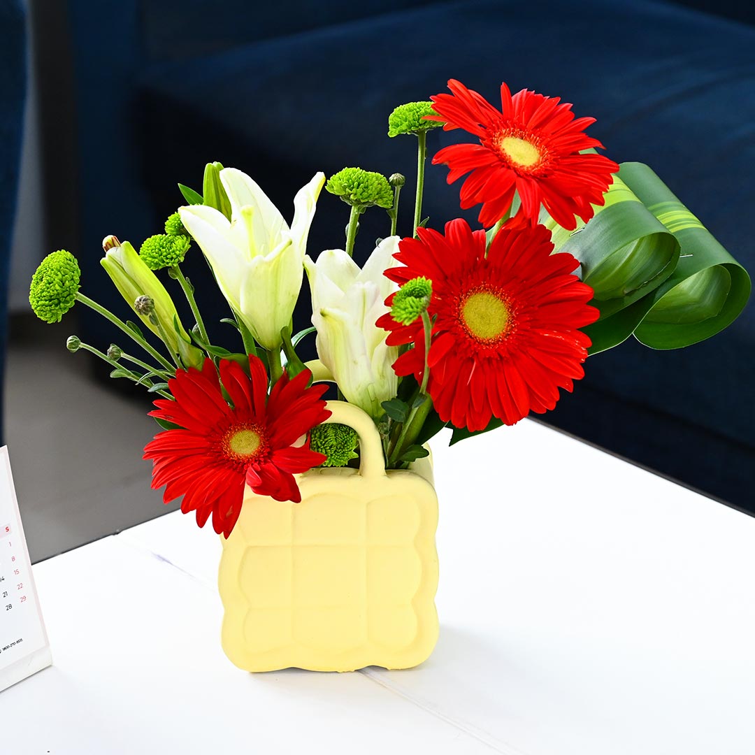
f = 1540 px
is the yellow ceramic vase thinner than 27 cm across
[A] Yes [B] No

[A]

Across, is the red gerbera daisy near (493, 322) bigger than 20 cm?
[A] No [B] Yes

[A]

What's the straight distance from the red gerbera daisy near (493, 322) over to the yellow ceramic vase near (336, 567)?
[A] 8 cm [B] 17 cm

[B]

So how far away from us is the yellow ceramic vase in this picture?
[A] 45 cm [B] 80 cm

[B]

